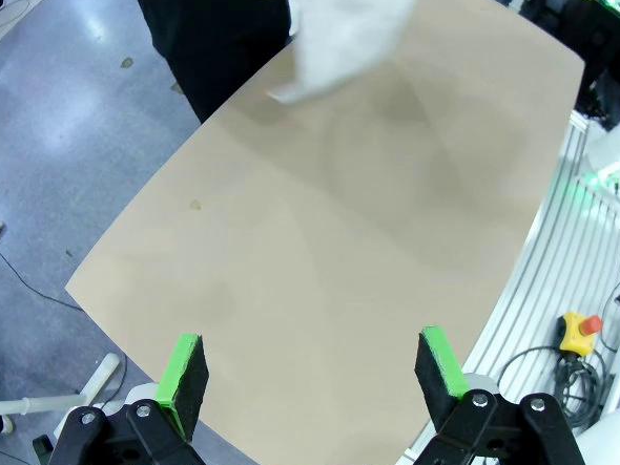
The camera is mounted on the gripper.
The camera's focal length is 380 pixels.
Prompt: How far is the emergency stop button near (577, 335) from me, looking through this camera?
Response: approx. 62.1 centimetres

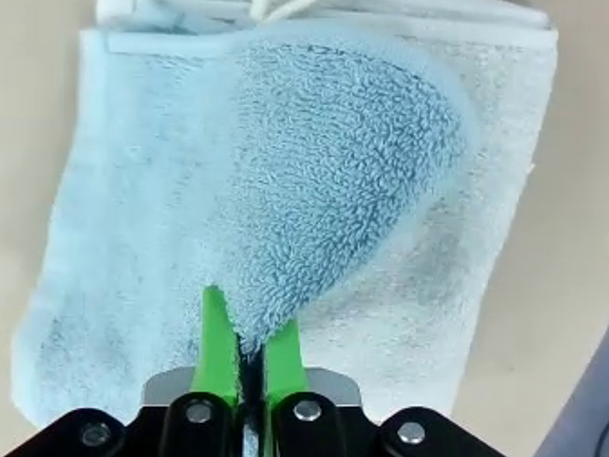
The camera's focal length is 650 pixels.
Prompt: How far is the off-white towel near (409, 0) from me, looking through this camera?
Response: approx. 22.7 centimetres

